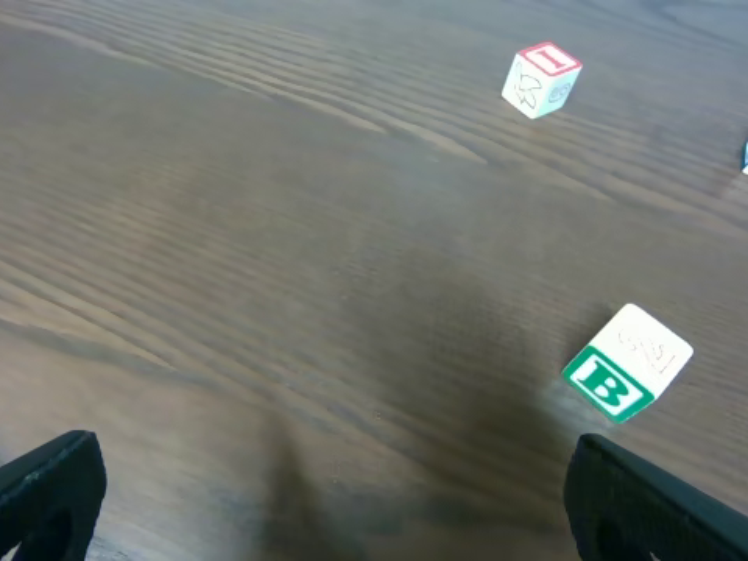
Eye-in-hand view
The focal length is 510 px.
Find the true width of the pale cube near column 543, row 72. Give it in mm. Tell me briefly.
My estimate is 39 millimetres.
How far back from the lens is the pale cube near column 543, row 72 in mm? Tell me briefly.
Close to 297 millimetres.
